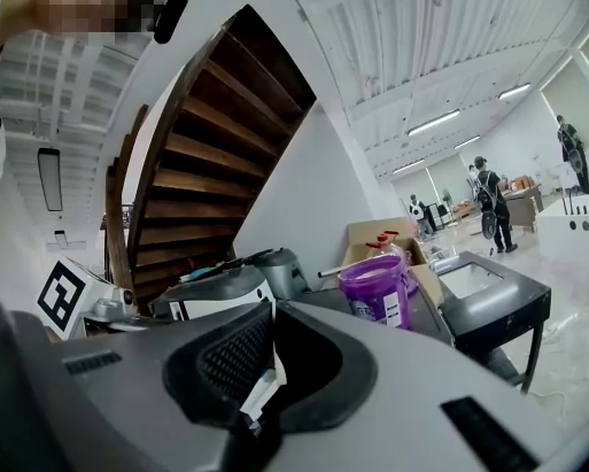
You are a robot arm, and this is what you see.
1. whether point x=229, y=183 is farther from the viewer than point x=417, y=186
No.
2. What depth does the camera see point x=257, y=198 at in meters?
1.98
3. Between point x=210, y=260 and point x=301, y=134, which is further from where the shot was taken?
point x=210, y=260
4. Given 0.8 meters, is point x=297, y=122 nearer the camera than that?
No.
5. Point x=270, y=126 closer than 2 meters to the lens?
Yes.
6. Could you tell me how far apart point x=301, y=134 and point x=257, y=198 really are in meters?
0.88
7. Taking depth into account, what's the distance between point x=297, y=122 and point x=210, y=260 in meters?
1.97
